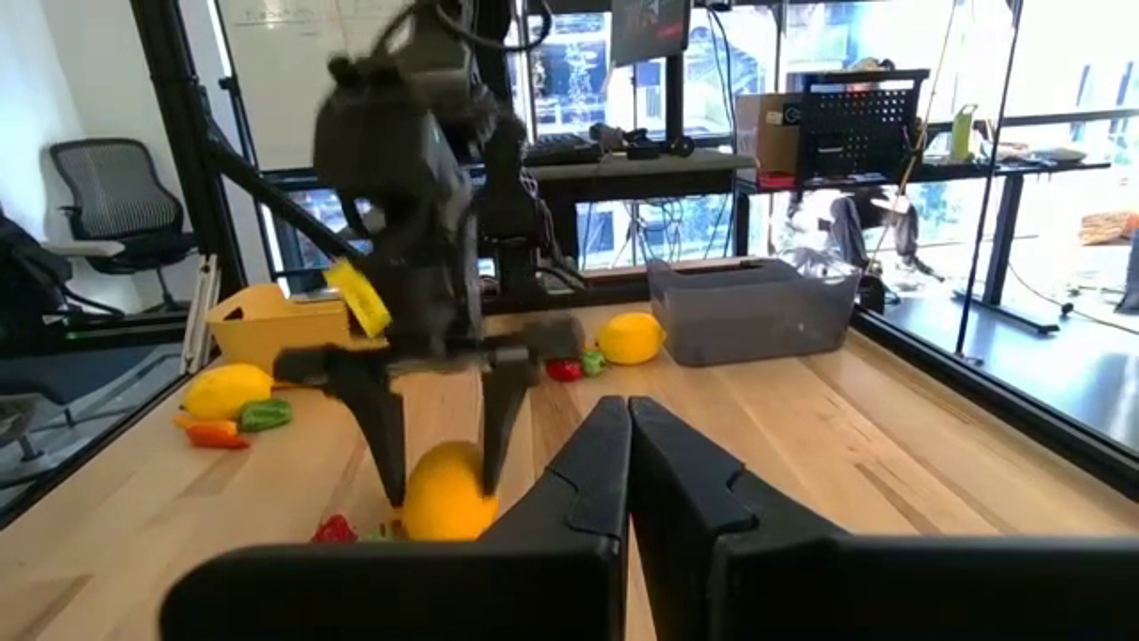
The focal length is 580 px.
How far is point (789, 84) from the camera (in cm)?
232.2
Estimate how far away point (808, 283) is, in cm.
55.0
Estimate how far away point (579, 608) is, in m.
0.036
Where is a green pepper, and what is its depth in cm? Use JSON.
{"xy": [267, 415], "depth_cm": 49.1}
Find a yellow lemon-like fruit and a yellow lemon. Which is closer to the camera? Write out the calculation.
Yellow lemon-like fruit: pixel (449, 510), depth ≈ 31.7 cm
Yellow lemon: pixel (630, 339), depth ≈ 57.8 cm
Comparison: 31.7 < 57.8
Closer: yellow lemon-like fruit
